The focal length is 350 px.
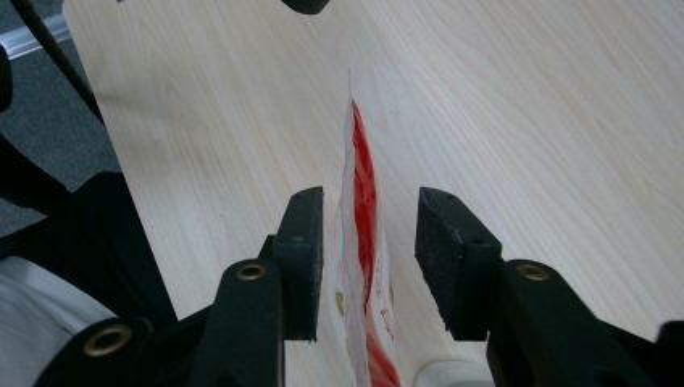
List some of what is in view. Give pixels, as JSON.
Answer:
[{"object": "red-and-white pouch", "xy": [367, 266]}]

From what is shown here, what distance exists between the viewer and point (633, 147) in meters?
0.332

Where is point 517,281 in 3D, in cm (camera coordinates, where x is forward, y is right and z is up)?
(6.4, 3.2, -1.6)

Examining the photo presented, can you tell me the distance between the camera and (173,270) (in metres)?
0.302

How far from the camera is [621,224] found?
12.36 inches

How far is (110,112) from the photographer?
339 mm

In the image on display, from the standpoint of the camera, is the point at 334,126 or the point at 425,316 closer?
the point at 425,316

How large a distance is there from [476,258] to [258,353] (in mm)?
46

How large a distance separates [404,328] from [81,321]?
0.958 ft

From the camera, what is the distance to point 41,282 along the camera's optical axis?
336mm

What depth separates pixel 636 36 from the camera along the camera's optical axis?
362 millimetres

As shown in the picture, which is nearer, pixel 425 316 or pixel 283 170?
pixel 425 316

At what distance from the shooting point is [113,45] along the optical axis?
14.06 inches

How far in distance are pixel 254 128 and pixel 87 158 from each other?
0.890 metres

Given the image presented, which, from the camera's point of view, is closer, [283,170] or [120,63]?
[283,170]

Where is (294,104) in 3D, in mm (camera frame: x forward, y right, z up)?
(342, -46, 87)

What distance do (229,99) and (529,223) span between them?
0.998ft

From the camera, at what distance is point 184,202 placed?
31.7 cm
